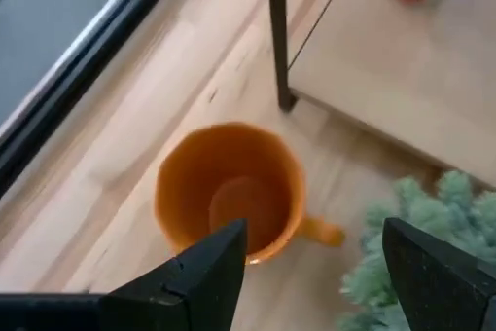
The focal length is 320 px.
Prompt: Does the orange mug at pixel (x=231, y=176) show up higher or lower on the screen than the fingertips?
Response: In the photo, the orange mug at pixel (x=231, y=176) appears higher than the fingertips.

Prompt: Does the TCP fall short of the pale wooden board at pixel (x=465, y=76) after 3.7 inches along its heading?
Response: Yes

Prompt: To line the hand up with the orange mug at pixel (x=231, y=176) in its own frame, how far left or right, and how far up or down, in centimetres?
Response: It's 5.8 centimetres to the left and 3.0 centimetres down.

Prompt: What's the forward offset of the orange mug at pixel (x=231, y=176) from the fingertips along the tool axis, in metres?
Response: About 0.142 metres along the axis.

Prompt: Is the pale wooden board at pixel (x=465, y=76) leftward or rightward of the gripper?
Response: Pretty sure it's right.

